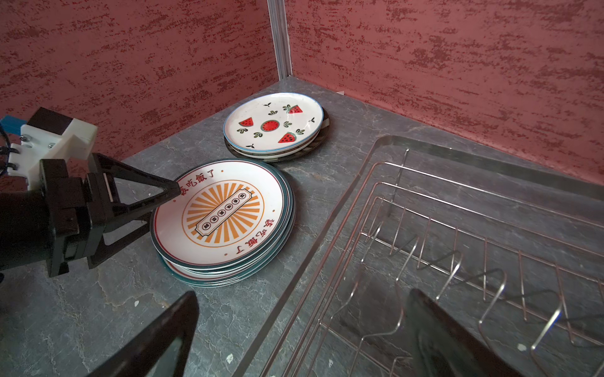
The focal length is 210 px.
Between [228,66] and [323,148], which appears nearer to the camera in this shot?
[323,148]

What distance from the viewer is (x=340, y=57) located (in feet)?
1.787

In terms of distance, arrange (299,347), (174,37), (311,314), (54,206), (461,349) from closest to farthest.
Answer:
(461,349)
(54,206)
(299,347)
(311,314)
(174,37)

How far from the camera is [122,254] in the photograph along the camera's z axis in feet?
1.034

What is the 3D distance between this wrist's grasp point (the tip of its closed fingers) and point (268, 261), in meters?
0.177

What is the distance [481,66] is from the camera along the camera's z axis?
351 mm

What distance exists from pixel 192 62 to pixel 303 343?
1.973 feet

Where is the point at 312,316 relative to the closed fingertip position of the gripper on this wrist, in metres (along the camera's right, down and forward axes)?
(0.016, 0.086, 0.137)

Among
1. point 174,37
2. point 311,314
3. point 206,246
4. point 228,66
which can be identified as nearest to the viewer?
point 311,314

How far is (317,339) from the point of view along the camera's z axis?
0.733 ft

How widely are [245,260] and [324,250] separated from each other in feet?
0.343

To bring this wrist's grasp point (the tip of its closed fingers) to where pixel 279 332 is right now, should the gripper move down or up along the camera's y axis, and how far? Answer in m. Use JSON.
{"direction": "down", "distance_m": 0.102}

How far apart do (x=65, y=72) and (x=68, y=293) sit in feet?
1.222

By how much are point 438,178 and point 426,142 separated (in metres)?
0.070

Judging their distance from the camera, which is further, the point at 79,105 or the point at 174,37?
the point at 174,37

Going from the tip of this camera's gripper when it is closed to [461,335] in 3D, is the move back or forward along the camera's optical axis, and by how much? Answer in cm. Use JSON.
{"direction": "back", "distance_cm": 2.8}

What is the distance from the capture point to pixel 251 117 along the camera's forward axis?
476 mm

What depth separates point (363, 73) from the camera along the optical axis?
20.49 inches

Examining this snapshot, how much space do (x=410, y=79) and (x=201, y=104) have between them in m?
0.526

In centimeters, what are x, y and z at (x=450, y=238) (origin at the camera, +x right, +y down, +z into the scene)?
(19.9, 6.8, 27.8)

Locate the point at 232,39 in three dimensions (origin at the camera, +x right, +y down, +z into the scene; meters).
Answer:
(-0.177, -0.362, 0.570)

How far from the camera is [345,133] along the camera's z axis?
0.453 meters

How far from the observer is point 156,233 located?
0.274 m

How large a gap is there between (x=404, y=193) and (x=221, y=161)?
0.990 ft

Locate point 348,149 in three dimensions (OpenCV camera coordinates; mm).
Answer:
(99, -62, 416)

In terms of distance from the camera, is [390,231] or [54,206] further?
[390,231]

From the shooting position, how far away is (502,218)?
0.946 ft
